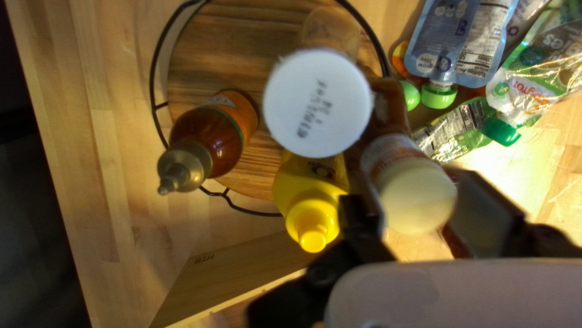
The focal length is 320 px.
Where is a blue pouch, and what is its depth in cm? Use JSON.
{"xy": [457, 42], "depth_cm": 28.4}
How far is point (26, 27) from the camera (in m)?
0.347
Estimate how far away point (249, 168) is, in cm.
36.7
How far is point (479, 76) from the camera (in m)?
0.287
